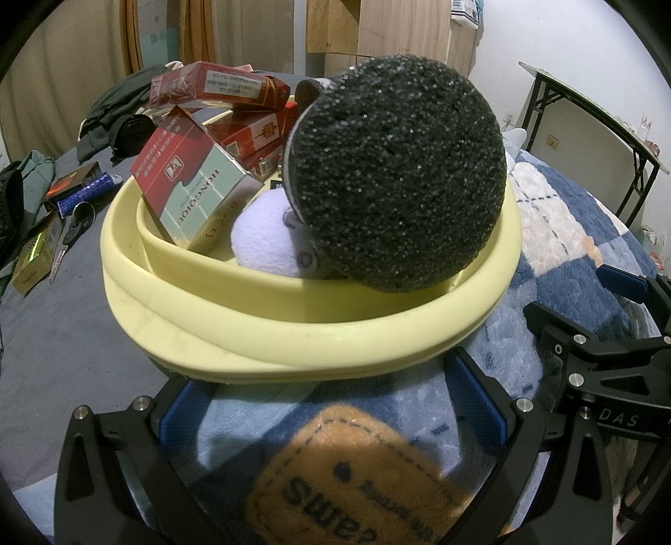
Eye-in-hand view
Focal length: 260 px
Estimate depth: the surface at (271, 150). (Unit: centimetres) Answer in JSON.
Answer:
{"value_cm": 14.9}
I'd like the distance from the camera to the surface at (207, 410). (Unit: centimetres) Answer in JSON.
Answer:
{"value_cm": 7.8}
What is the depth value of the surface at (237, 77)? (Unit: centimetres) Answer in JSON.
Answer:
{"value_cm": 8.7}
